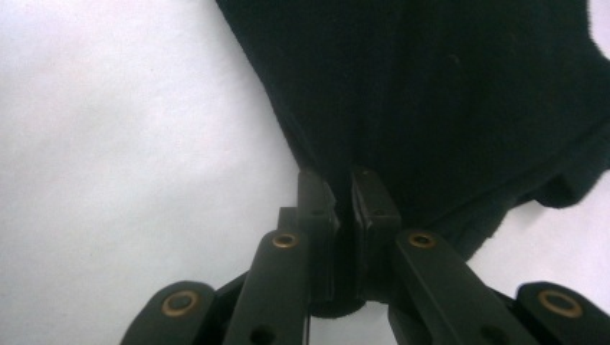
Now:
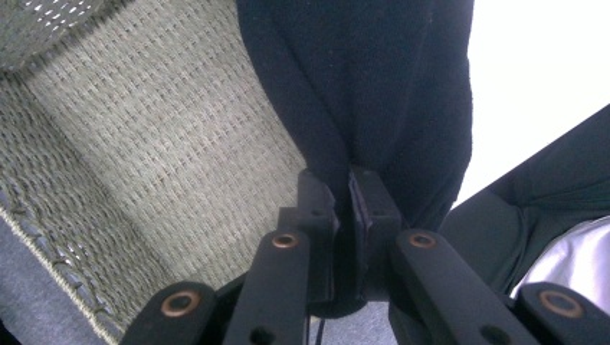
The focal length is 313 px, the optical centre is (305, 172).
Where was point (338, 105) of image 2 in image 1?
moved
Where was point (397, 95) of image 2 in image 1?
moved
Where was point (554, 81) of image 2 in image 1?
out of view
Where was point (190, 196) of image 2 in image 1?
out of view
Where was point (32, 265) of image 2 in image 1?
out of view
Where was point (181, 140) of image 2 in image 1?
out of view
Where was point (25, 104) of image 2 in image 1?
out of view
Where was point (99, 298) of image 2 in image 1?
out of view
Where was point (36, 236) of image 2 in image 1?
out of view
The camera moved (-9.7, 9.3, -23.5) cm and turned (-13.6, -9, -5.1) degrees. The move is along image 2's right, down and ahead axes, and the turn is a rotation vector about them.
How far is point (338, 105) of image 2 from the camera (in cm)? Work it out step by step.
Match in image 1: it moved, so can't triangulate
Depth by eye ~ 13.3 cm
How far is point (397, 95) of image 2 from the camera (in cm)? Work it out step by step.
Match in image 1: it moved, so can't triangulate
Depth by eye ~ 13.7 cm
